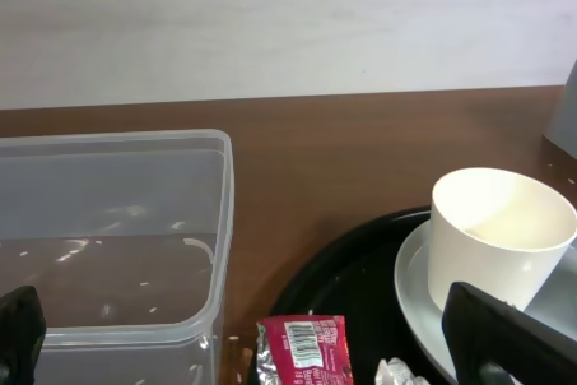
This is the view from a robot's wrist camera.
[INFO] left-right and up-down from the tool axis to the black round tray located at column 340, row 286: right: 2.8in; down: 5.9in
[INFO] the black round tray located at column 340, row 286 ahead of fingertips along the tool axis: 6.6in
